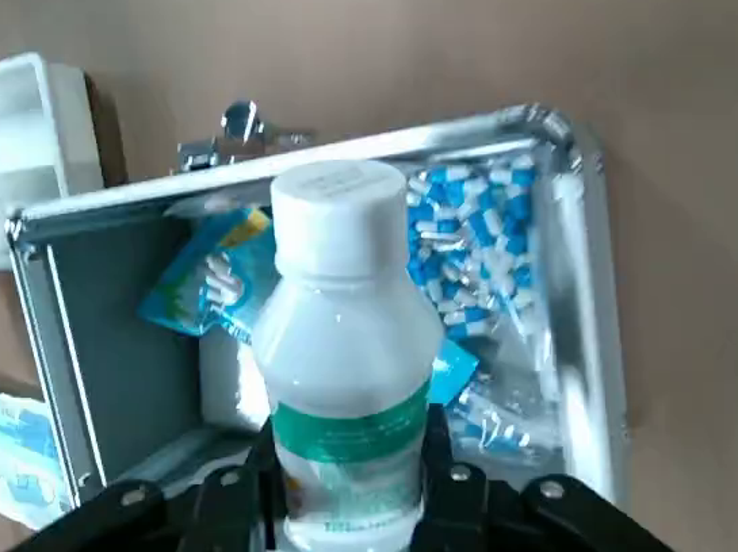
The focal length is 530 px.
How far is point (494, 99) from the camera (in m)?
0.257
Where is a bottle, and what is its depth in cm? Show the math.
Position in the image: (348, 334)
Edges: (257, 362), (431, 362)
Size in pixels = 431 − 257 = 174 px
Actual size ≈ 3.7 cm
Depth = focal length × actual size / size in pixels = 530 × 3.7 / 174 = 11.3 cm
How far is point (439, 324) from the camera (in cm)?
12.1
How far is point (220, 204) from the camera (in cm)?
26.7
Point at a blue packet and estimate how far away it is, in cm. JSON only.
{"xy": [218, 282], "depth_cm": 28.1}
